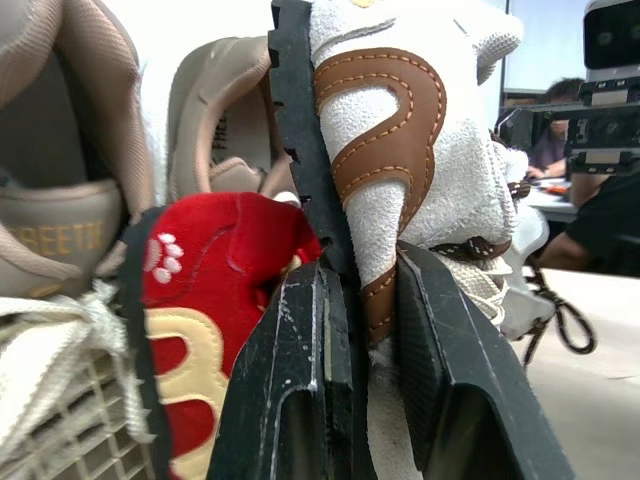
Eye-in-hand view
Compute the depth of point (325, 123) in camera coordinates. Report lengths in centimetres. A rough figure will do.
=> approx. 9 centimeters
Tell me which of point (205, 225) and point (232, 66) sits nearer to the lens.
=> point (205, 225)
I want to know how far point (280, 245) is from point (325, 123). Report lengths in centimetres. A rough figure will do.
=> approx. 5 centimeters
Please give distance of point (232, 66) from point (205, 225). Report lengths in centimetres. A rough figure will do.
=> approx. 11 centimeters
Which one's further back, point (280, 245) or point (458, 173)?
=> point (280, 245)
